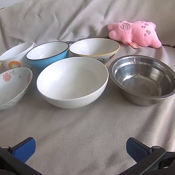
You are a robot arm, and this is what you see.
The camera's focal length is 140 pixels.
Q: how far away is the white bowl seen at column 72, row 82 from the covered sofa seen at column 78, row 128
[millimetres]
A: Looks like 141 mm.
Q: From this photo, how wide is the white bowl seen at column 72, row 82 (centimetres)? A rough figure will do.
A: Just about 16 cm.
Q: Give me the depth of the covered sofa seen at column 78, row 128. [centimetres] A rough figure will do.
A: About 28 cm from the camera.
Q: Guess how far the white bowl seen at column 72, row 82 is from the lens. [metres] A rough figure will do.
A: It's about 0.37 m away.
